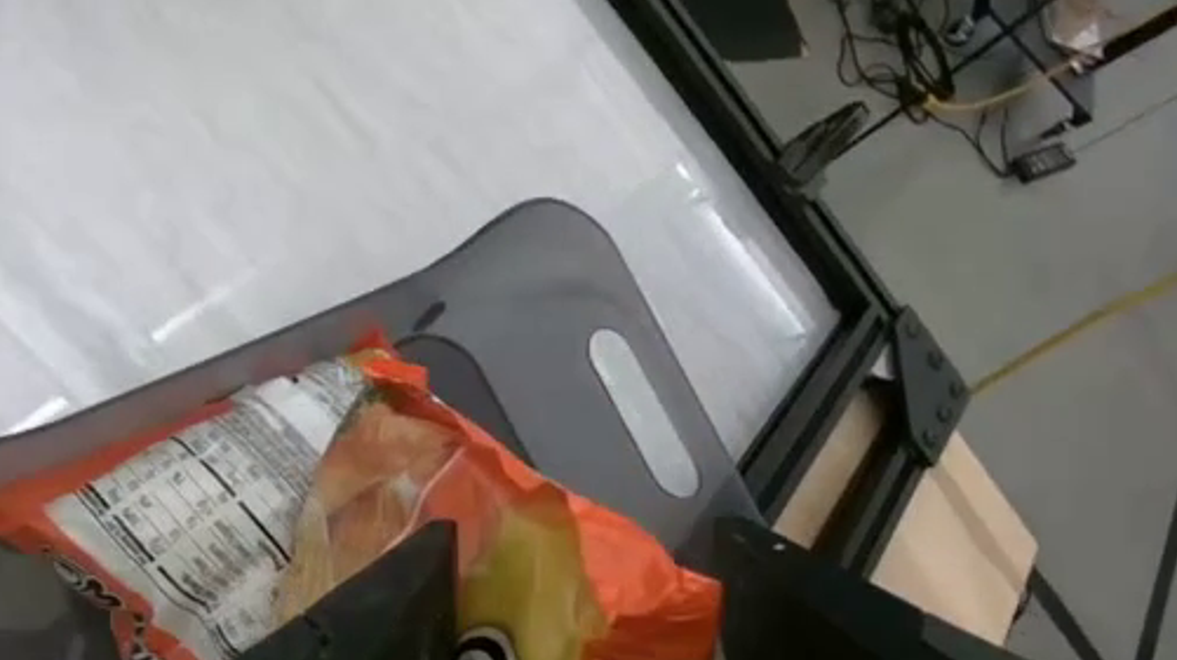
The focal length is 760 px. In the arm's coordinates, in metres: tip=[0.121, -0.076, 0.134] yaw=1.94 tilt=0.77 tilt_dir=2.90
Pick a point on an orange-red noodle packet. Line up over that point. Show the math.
Orange-red noodle packet: pixel (456, 555)
Going straight down, the gripper lands at: (311, 578)
Offset right in the image ~ -0.021 m (measured in the arm's xy plane; from this camera angle, the point appears right of the landing spot)
Offset up in the image ~ -0.002 m
Image right, in the arm's axes = (cos(yaw), sin(yaw)) = (cos(1.94), sin(1.94)) = (-0.361, 0.933)
Image up, in the arm's axes = (-sin(yaw), cos(yaw)) = (-0.933, -0.361)
Move = offset right * image right + offset up * image up = -0.021 * (-0.361, 0.933) + (-0.002) * (-0.933, -0.361) = (0.009, -0.019) m
Goal = tip + move = (0.121, -0.076) + (0.009, -0.019) = (0.130, -0.095) m
Length of the move = sqrt(0.009**2 + (-0.019)**2) = 0.021 m
Already lined up (within 0.02 m)? 0.021 >= 0.02, so no
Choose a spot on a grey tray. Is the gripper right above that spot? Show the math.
Grey tray: pixel (553, 297)
Going straight down, the gripper lands at: (311, 578)
Offset right in the image ~ 0.091 m
Offset up in the image ~ 0.114 m
Image right, in the arm's axes = (cos(yaw), sin(yaw)) = (cos(1.94), sin(1.94)) = (-0.361, 0.933)
Image up, in the arm's axes = (-sin(yaw), cos(yaw)) = (-0.933, -0.361)
Move = offset right * image right + offset up * image up = 0.091 * (-0.361, 0.933) + 0.114 * (-0.933, -0.361) = (-0.139, 0.044) m
Goal = tip + move = (0.121, -0.076) + (-0.139, 0.044) = (-0.018, -0.032) m
Length of the move = sqrt((-0.139)**2 + 0.044**2) = 0.146 m
Lined up (within 0.02 m)? 0.146 >= 0.02, so no
